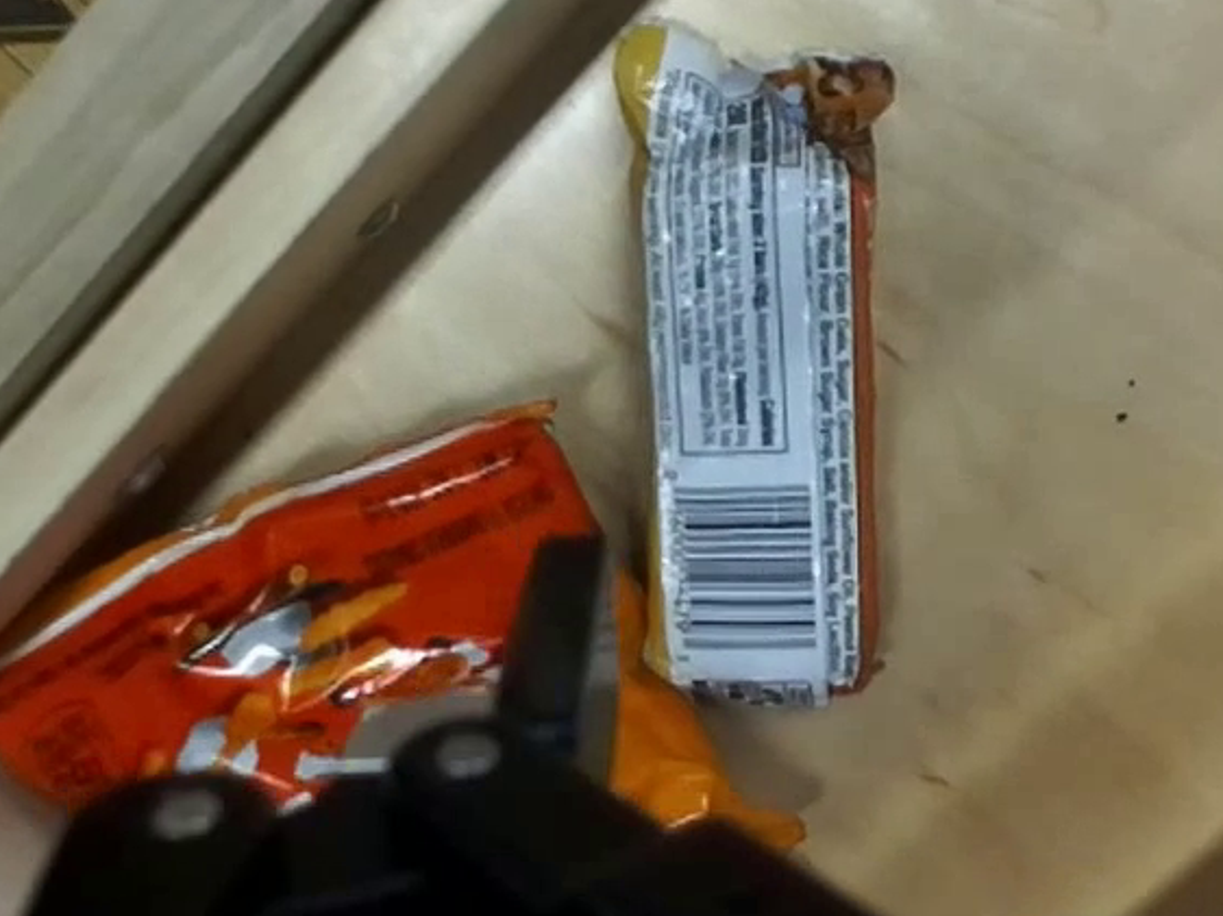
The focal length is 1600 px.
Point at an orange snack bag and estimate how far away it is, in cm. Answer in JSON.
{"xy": [294, 623], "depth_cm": 28.1}
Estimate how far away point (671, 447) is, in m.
0.279
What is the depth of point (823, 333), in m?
0.268
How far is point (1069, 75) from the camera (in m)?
0.278
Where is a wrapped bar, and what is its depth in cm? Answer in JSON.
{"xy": [758, 362], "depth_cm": 27.2}
